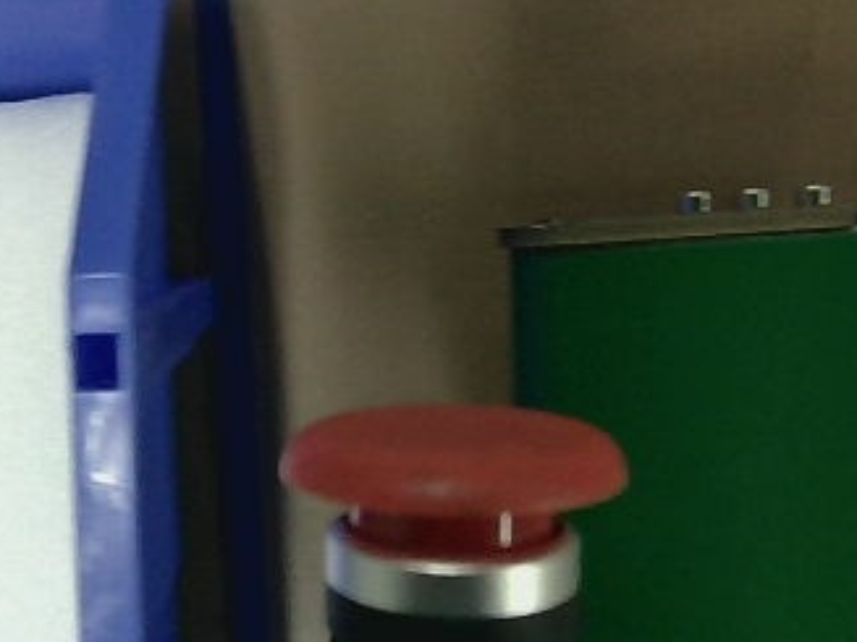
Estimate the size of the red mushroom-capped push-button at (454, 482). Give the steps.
True span ≈ 4.6 cm
Endpoints: (286, 482), (625, 482)
Span in the image = 625 − 286 = 339 px
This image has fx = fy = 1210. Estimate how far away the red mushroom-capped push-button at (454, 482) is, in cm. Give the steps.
Depth = focal length × true span ÷ span in the image = 1210 × 4.6 ÷ 339 = 16.4 cm
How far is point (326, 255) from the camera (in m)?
0.348
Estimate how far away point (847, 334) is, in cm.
28.8
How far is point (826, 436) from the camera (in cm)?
29.2
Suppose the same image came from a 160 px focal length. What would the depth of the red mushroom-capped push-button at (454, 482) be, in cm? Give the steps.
Depth = focal length × true span ÷ span in the image = 160 × 4.6 ÷ 339 = 2.2 cm
